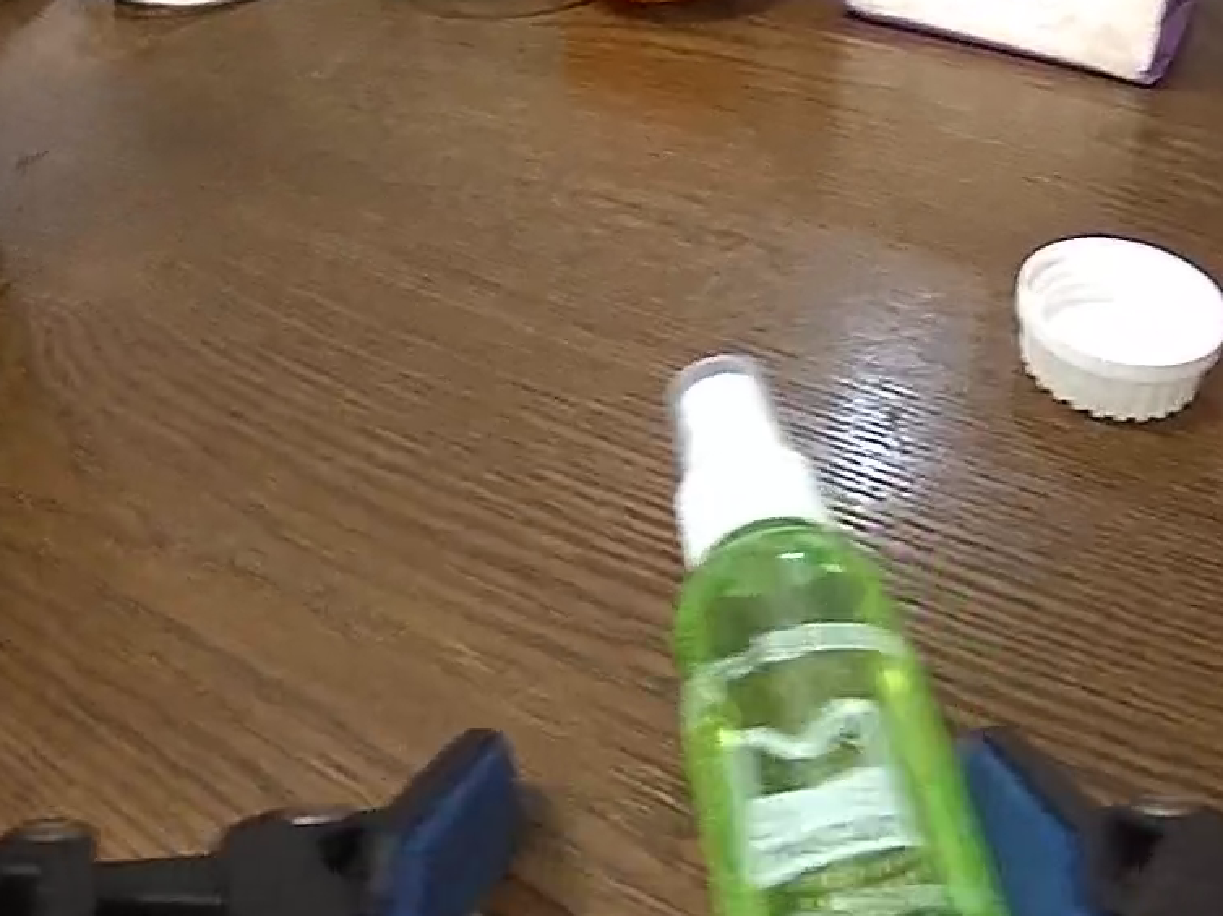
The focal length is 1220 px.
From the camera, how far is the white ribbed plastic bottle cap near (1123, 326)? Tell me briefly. Measured from the camera, the white ribbed plastic bottle cap near (1123, 326) is 8.8 inches away.
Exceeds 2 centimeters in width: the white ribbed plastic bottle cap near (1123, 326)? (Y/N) Y
